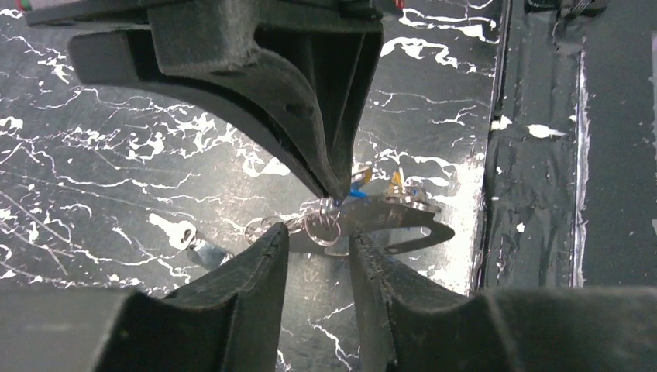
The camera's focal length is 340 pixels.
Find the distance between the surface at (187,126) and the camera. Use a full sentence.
From where the picture was taken, the surface at (187,126) is about 0.347 m away.
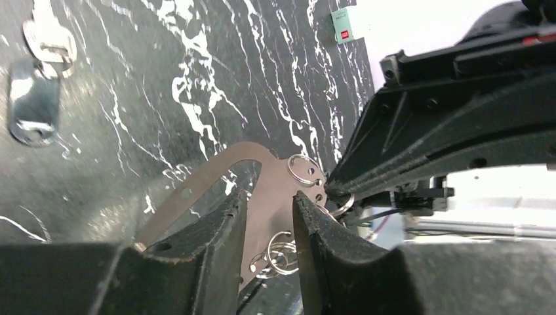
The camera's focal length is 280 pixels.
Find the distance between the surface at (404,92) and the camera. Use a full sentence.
From where the picture was taken, the surface at (404,92) is about 0.176 m away.
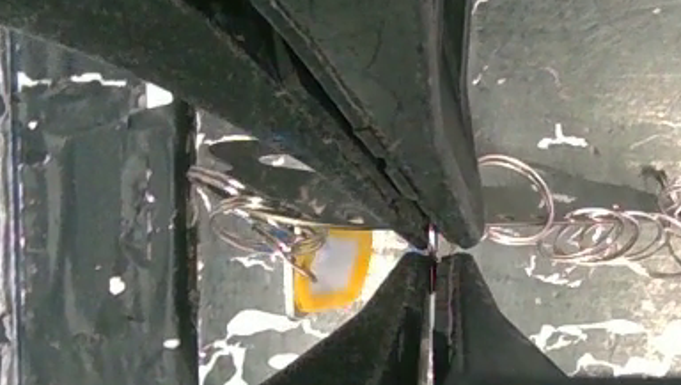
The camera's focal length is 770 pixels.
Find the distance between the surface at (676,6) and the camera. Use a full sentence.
From where the picture was taken, the surface at (676,6) is about 0.244 m away.
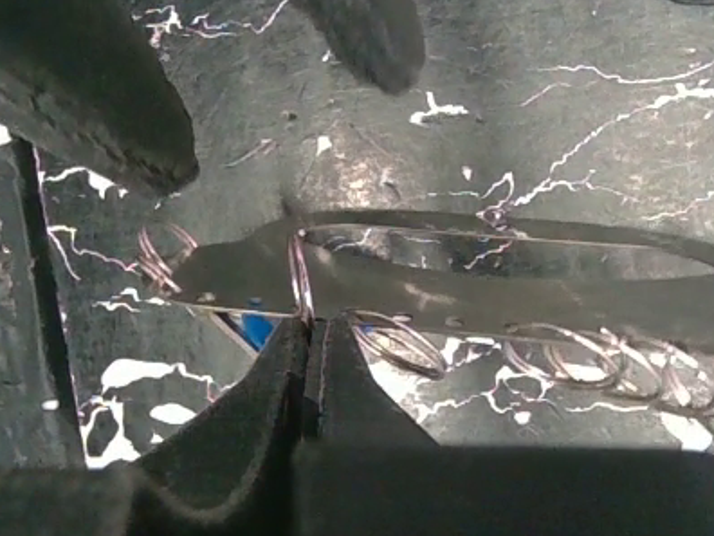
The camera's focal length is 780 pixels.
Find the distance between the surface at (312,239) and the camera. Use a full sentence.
From where the picture was taken, the surface at (312,239) is about 0.233 m away.
